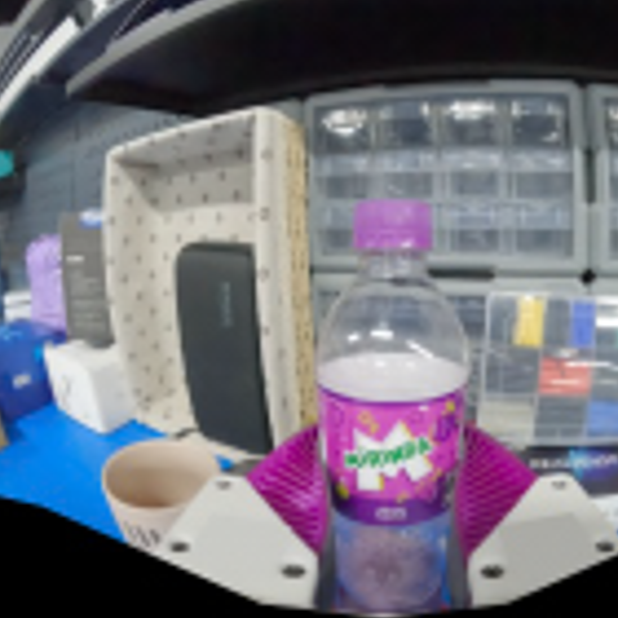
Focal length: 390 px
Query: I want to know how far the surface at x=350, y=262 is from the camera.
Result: 0.386 m
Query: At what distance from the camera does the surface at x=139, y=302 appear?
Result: 0.472 m
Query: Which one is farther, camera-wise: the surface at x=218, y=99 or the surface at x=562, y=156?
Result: The surface at x=218, y=99
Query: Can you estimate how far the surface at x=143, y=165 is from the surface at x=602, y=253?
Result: 0.525 m
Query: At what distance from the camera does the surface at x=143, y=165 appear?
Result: 0.442 m
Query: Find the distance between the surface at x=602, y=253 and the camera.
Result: 0.266 m
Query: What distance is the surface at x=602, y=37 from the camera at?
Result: 0.222 m
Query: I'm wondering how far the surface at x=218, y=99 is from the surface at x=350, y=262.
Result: 0.399 m
